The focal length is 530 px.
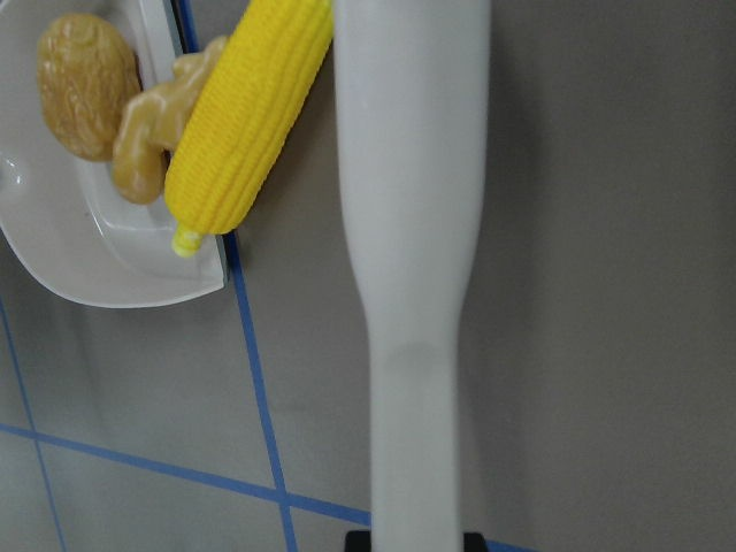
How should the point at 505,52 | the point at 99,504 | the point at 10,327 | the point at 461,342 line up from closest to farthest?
the point at 505,52
the point at 461,342
the point at 99,504
the point at 10,327

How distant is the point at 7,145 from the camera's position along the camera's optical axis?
0.414 meters

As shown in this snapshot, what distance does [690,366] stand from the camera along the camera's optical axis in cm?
21.6

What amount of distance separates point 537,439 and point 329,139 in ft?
0.629

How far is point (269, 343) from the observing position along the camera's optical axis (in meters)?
0.356

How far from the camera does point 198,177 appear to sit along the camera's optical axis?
0.952 ft

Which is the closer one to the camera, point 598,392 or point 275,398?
point 598,392

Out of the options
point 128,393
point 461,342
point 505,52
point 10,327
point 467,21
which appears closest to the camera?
point 467,21

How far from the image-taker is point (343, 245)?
305mm

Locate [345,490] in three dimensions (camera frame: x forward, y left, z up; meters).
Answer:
(0.341, 0.015, -0.139)

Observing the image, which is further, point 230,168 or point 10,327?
point 10,327

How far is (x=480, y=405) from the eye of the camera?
0.899 feet

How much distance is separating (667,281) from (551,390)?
0.072 meters

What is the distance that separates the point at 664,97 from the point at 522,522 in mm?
210

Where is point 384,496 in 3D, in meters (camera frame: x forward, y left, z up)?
(0.126, -0.004, -0.053)

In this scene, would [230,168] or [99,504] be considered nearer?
[230,168]

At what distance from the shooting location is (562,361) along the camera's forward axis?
245 millimetres

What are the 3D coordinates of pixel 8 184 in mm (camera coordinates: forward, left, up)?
(414, 282, 70)

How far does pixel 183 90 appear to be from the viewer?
31.4 centimetres

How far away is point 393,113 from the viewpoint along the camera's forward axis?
0.394 feet

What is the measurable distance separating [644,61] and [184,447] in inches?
16.32

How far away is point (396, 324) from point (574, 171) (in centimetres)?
14.2

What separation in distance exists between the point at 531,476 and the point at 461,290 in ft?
0.580
